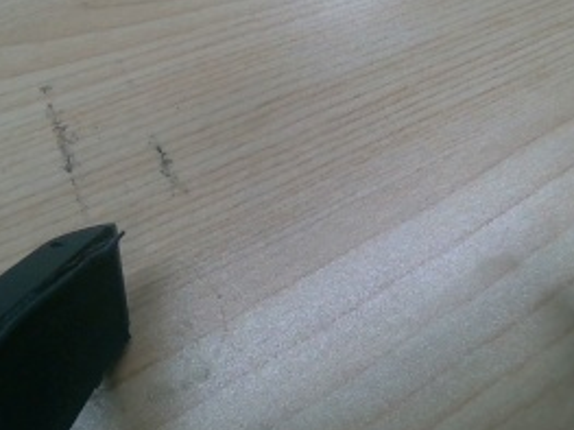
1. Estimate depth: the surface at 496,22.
approx. 13.1 centimeters
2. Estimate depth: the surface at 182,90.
approx. 12.5 centimeters
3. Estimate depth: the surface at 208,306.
approx. 9.9 centimeters
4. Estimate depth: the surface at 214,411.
approx. 9.0 centimeters
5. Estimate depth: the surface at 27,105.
approx. 12.5 centimeters
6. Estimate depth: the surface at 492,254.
approx. 10.1 centimeters
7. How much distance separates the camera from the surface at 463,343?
approx. 9.4 centimeters
